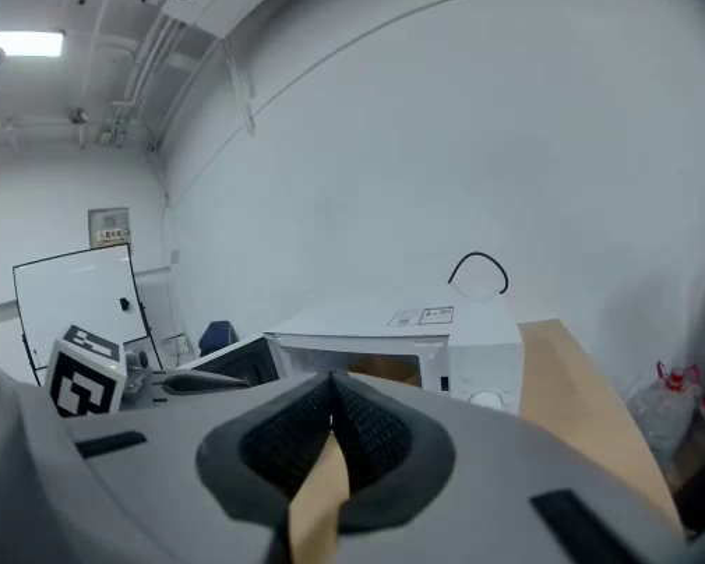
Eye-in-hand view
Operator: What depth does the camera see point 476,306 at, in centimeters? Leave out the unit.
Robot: 29.1
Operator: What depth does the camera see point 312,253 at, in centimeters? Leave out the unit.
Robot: 98.6
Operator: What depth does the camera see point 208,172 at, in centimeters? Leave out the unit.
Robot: 130.3
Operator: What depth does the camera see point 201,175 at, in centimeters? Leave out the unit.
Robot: 135.6
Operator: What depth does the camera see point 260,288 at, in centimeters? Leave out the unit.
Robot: 122.8
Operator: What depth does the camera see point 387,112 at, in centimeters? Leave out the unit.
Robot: 68.2
